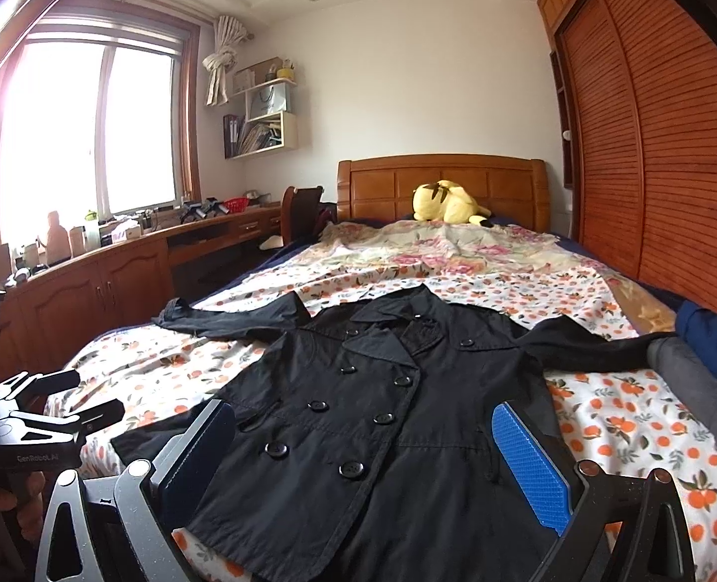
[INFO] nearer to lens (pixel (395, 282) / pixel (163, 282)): Pixel (395, 282).
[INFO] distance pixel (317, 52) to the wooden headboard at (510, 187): 1773 mm.
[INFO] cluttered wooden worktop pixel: (132, 254)
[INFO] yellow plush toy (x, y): (448, 203)
